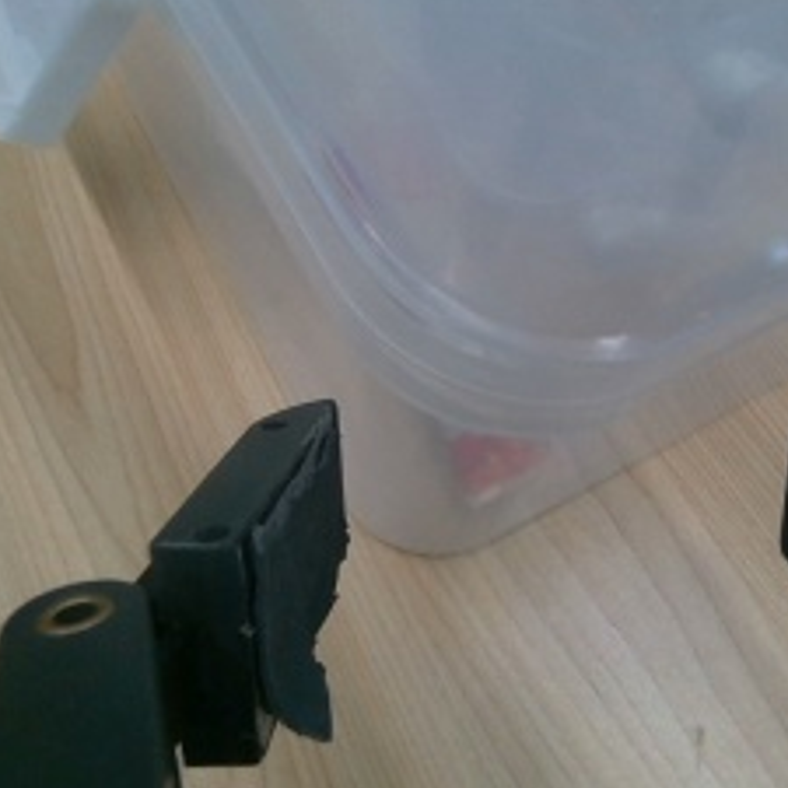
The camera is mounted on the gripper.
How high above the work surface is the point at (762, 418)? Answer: 0.000 m.
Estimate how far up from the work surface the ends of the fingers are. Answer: 0.099 m.
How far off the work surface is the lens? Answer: 0.196 m.
